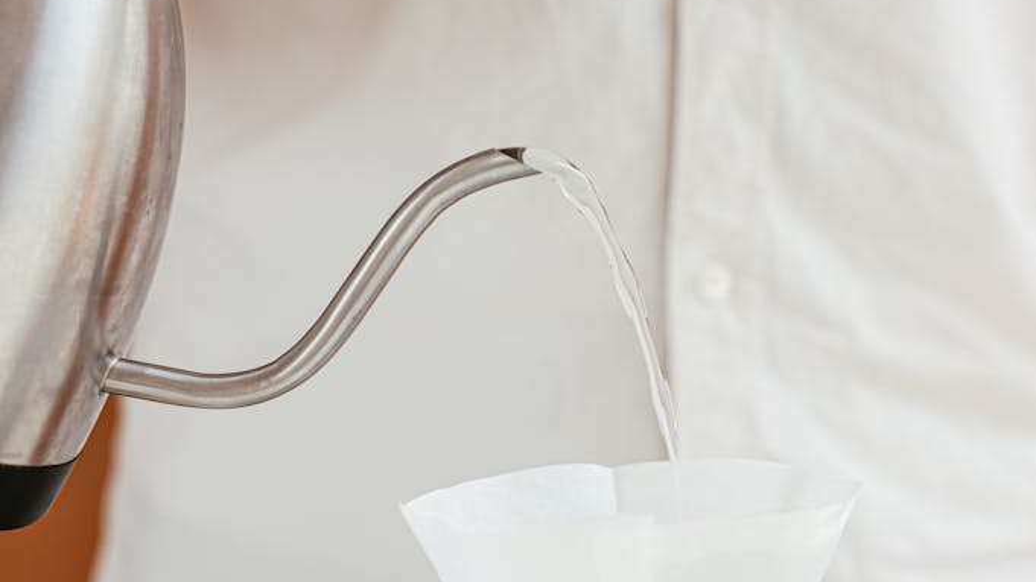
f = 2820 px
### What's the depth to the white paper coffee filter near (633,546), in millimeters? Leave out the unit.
764

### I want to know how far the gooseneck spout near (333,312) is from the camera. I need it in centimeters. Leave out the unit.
84

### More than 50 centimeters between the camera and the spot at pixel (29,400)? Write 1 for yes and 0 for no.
1

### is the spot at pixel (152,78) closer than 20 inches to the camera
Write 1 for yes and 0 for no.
0

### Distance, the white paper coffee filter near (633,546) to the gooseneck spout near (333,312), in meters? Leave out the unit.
0.13

